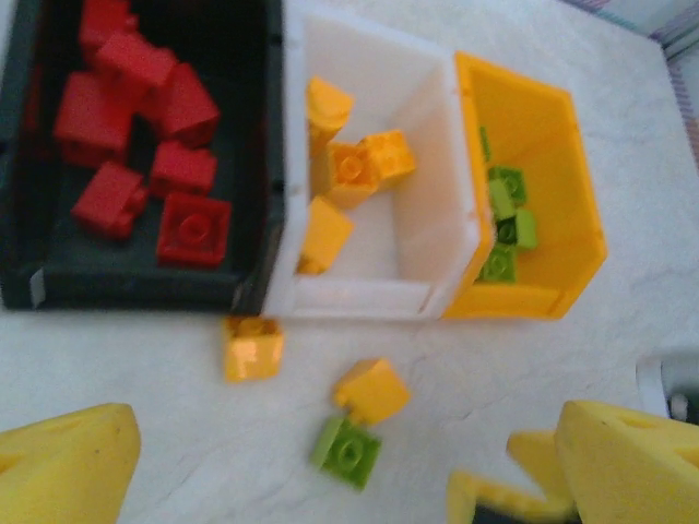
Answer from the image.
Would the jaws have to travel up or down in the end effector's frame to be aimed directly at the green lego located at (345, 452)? To aim directly at the green lego located at (345, 452), the end effector must shift, in its own frame, down.
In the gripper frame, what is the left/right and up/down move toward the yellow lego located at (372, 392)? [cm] Shift 1.8 cm to the right and 11.1 cm down.
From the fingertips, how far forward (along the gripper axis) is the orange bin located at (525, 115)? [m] The orange bin located at (525, 115): 0.296 m.
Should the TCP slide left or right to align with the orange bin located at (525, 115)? right
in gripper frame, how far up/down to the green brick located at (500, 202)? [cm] The up/down move of the end effector in its own frame that lines it up with the green brick located at (500, 202) is 3.3 cm down.
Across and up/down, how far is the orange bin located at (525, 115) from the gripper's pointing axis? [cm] Aligning the claw with the orange bin located at (525, 115) in the end effector's frame takes 14.9 cm to the right and 2.9 cm up.
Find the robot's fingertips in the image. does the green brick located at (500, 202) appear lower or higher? In the image, the green brick located at (500, 202) appears higher than the robot's fingertips.
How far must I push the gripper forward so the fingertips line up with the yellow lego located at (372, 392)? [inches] Approximately 5.1 in.
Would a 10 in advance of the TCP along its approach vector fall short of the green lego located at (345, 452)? Nope
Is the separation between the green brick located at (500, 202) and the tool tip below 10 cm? Nope
